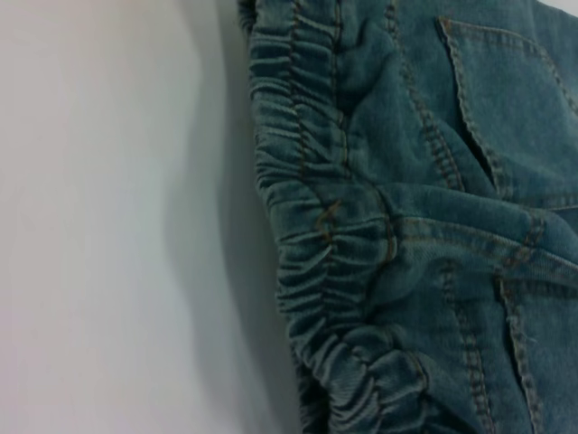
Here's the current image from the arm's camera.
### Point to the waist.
317,253

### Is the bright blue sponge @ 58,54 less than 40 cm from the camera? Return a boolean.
Can't see any bright blue sponge

